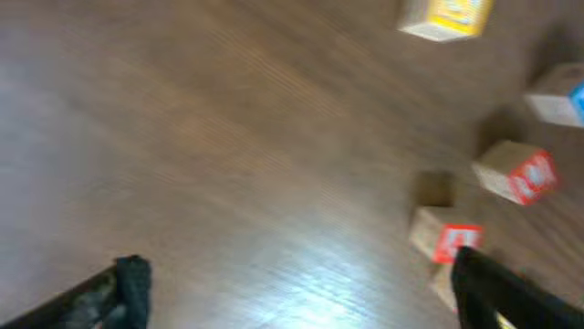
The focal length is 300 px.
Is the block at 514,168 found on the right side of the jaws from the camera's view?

Yes

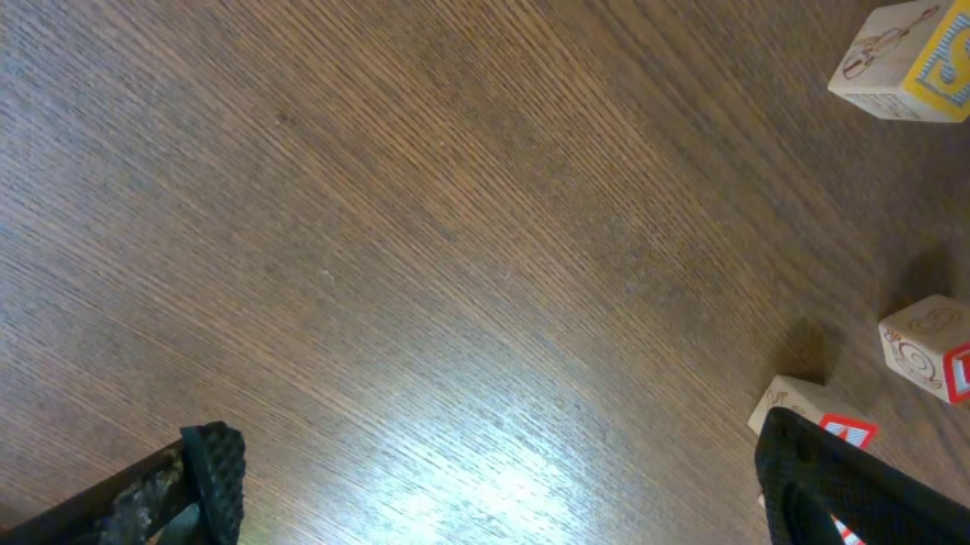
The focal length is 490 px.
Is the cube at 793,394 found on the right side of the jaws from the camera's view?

Yes

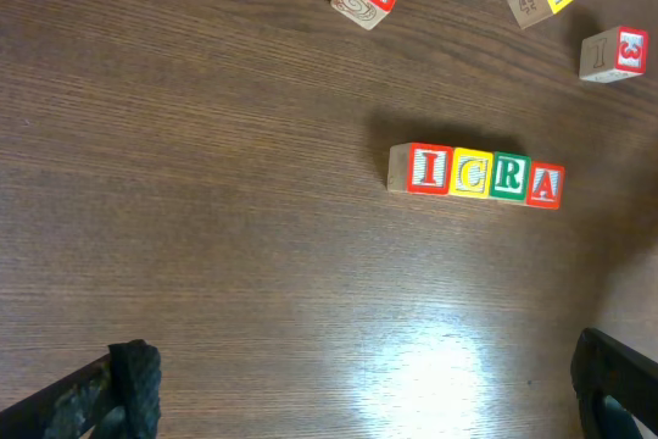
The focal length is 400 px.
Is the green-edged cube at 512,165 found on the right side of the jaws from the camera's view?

Yes

